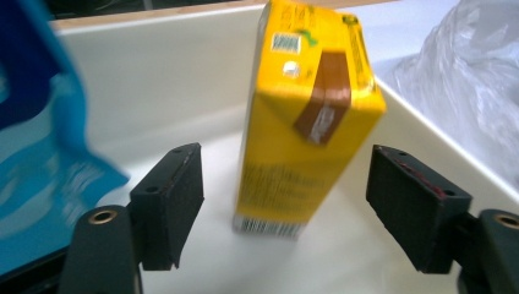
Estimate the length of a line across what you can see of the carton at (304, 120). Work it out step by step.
Physical size ~ 4.2 cm
Edges: (248, 113), (370, 130)
Size in the image = sqrt((370 - 248)**2 + (130 - 113)**2) = 123 px
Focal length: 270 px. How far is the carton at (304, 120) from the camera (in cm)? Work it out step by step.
Distance = focal length * physical size / size in the image = 270 * 4.2 / 123 = 9.2 cm
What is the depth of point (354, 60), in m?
0.094
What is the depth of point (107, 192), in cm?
16.0
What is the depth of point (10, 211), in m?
0.096
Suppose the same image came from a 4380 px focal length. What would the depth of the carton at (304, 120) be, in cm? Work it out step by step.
Distance = focal length * physical size / size in the image = 4380 * 4.2 / 123 = 149.6 cm
